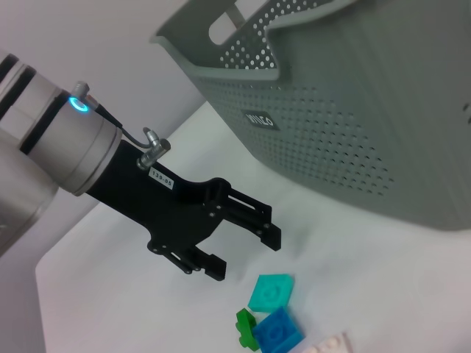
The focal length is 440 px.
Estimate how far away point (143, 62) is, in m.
0.799
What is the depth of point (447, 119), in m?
0.255
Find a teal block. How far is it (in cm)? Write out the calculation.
Position in the image: (271, 291)
Edges: (266, 312), (276, 273)
Size in pixels = sqrt((276 - 266)**2 + (312 - 273)**2) = 40 px
True size ~ 3.5 cm
Depth = focal length * true size / size in pixels = 440 * 3.5 / 40 = 38.5 cm
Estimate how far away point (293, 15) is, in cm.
23.7
